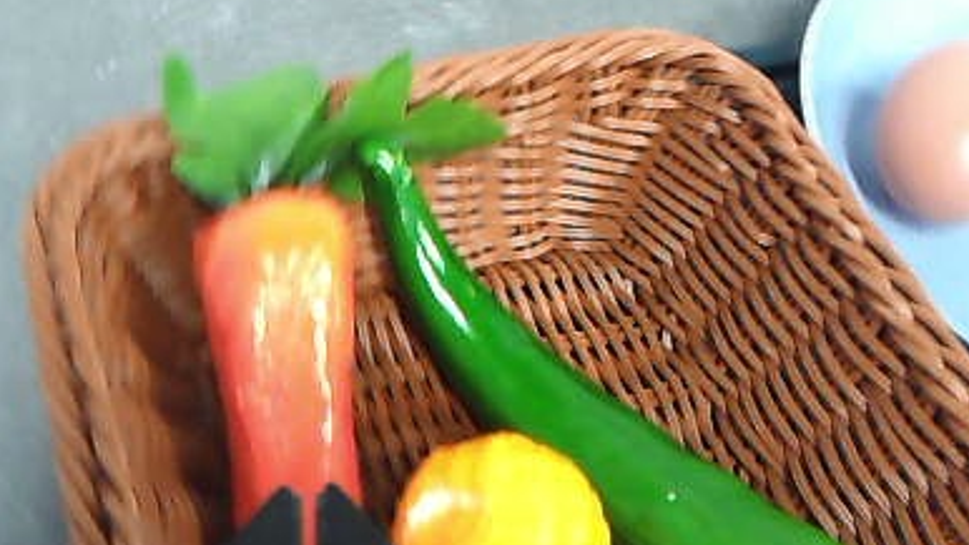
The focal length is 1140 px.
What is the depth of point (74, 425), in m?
0.236
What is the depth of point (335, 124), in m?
0.279
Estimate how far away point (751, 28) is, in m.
0.406
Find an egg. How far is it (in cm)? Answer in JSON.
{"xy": [962, 114], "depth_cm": 32.7}
